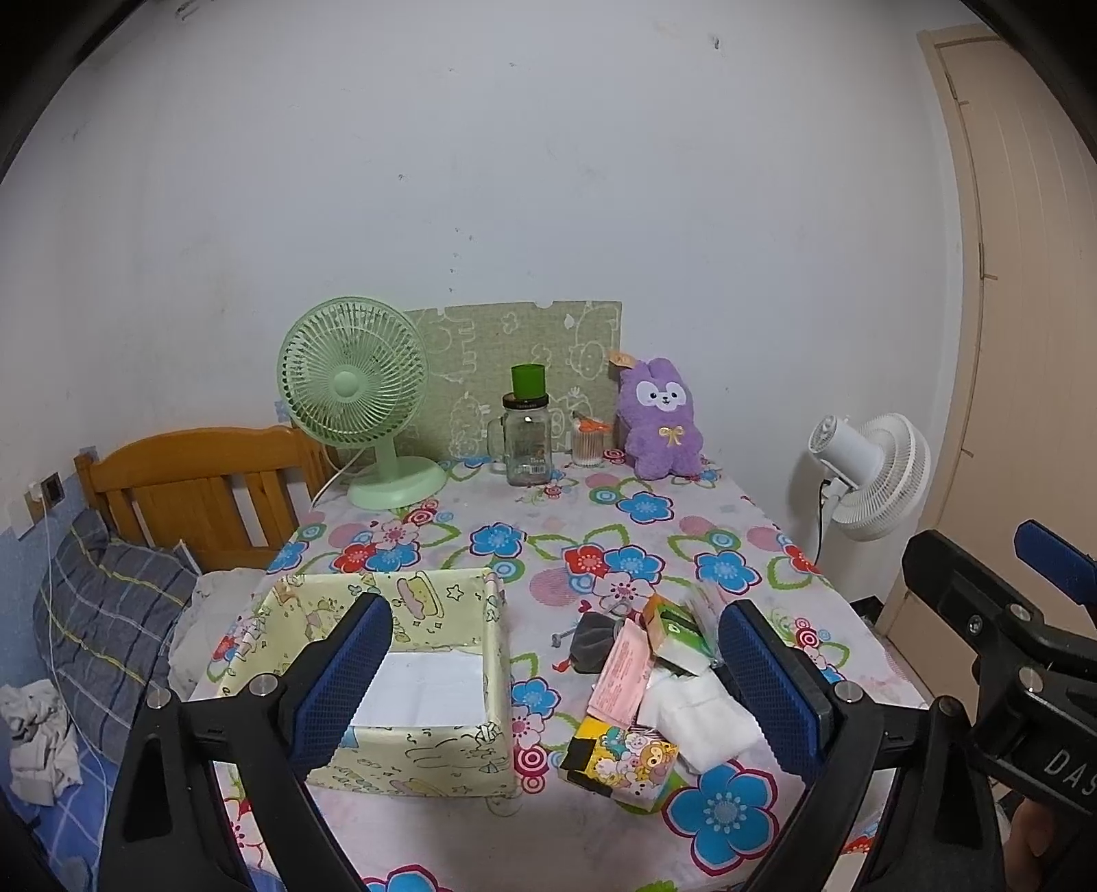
Operator: With only leftward moves allowed in the camera's view, which of the green fan at pixel (x=353, y=387) or the purple plush rabbit at pixel (x=661, y=428) should be moved to close the gap between them?
Robot: the purple plush rabbit
Operator: If the green fan at pixel (x=353, y=387) had been mistakenly moved to exactly where the purple plush rabbit at pixel (x=661, y=428) is, which way would it need to go back in the image, left or right?
Robot: left
